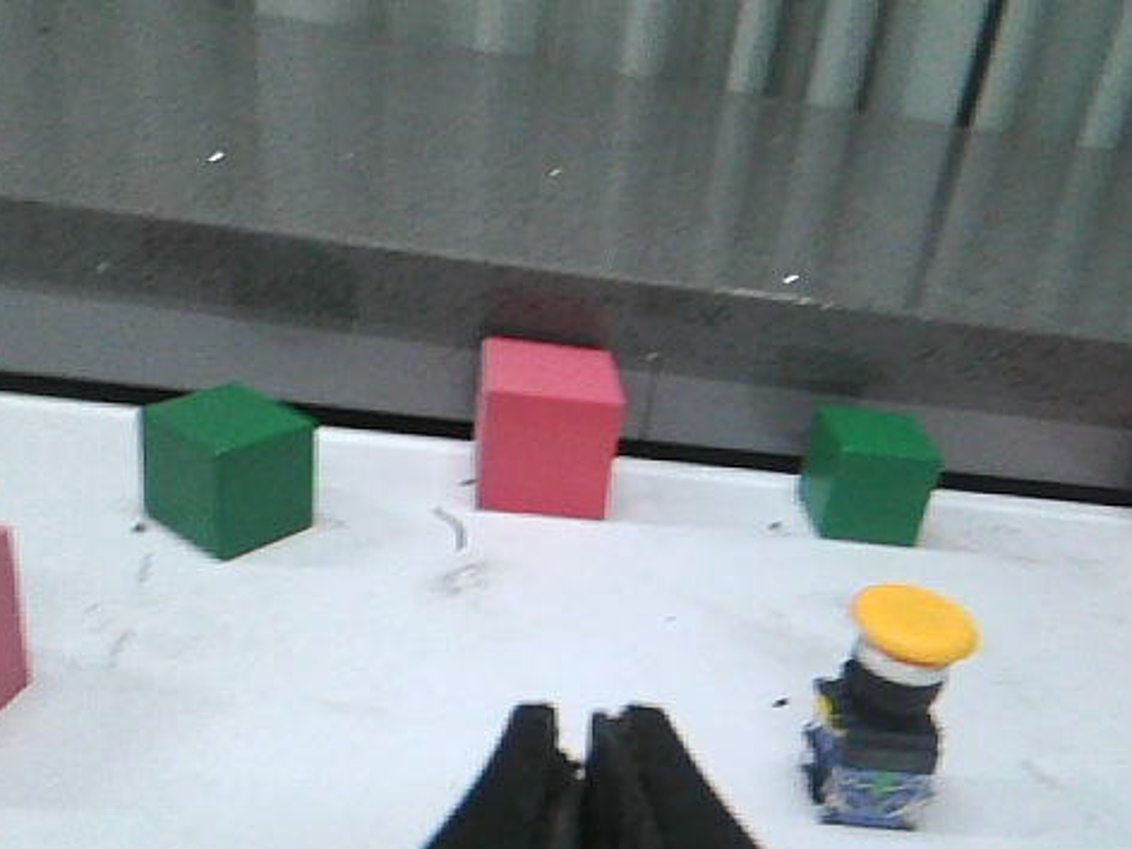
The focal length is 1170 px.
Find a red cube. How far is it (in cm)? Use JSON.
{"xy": [548, 401], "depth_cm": 49.4}
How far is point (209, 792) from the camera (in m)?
0.347
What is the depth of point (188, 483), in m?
0.445
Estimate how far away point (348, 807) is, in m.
0.351
